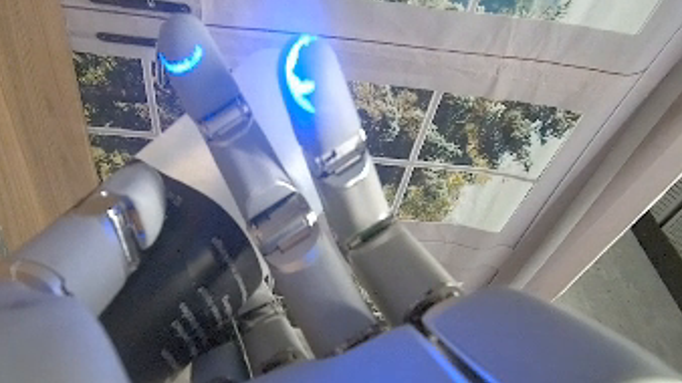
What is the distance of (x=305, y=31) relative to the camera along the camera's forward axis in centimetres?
59.0

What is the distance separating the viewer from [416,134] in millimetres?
698

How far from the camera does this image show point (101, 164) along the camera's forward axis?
2.302 feet

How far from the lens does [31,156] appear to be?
488 millimetres

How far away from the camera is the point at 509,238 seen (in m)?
0.85

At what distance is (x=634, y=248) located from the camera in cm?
160.1

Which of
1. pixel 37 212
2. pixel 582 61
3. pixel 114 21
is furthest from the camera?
pixel 582 61

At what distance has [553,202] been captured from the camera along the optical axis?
2.615ft

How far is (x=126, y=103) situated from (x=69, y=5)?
0.434ft

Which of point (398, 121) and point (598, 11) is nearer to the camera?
point (598, 11)

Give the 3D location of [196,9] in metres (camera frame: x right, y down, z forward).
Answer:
(-0.179, -0.201, 0.562)

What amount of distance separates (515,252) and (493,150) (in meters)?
0.24

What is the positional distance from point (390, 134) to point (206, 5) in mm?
299

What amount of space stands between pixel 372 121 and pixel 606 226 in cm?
42.5

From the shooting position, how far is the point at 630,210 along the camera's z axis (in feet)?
2.60

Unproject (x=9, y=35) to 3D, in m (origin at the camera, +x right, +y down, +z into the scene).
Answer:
(-0.336, -0.145, 0.434)

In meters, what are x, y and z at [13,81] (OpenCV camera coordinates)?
(-0.344, -0.106, 0.445)

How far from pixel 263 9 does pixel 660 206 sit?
1485 millimetres

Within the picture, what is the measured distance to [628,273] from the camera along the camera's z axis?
4.952ft

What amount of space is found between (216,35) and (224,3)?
39 mm

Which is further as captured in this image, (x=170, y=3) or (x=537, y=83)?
(x=537, y=83)

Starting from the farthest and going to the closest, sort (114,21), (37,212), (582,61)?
1. (582,61)
2. (114,21)
3. (37,212)
